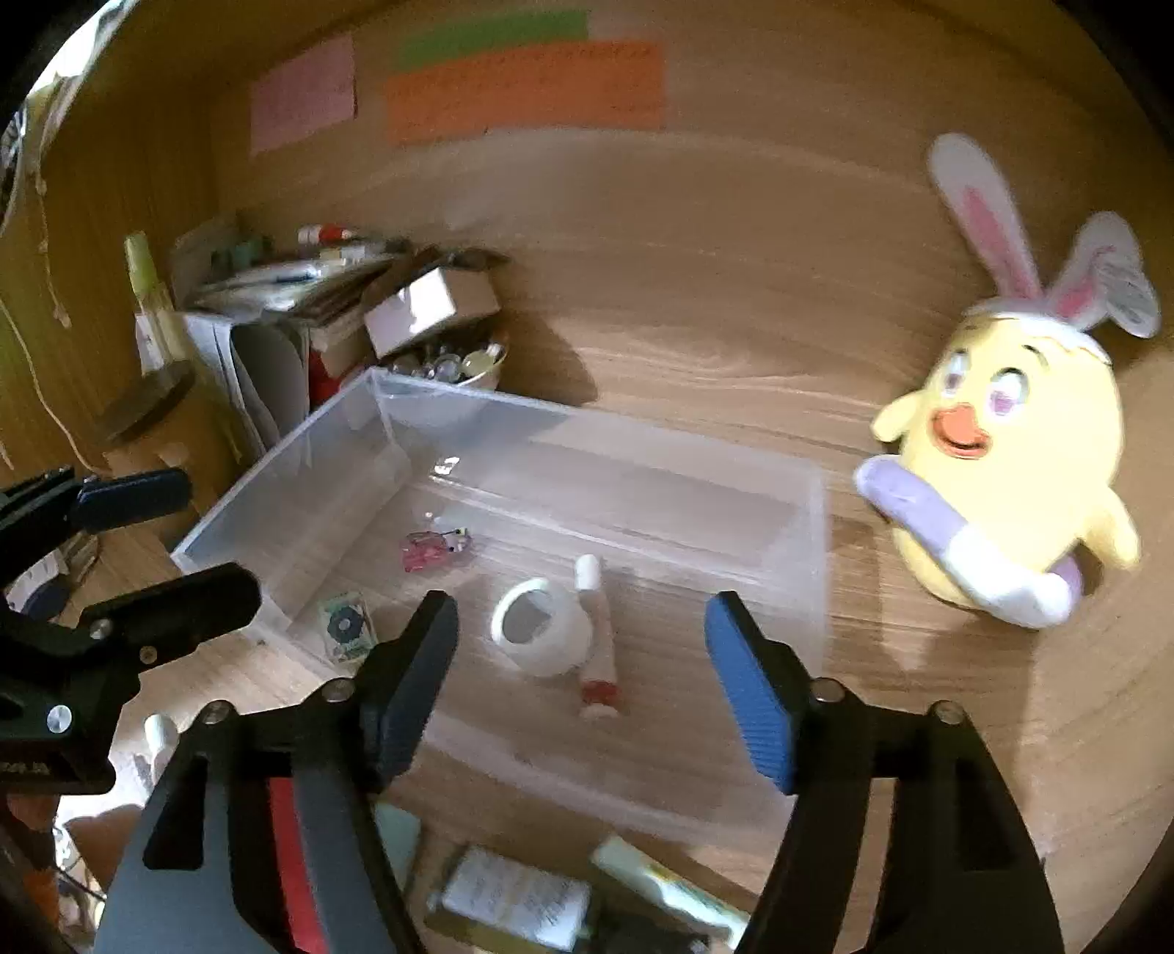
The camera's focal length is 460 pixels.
* **the white tape roll at <556, 637> width:** 1.8 in.
* **range to the white tape roll at <556, 637>:** 6.8 in.
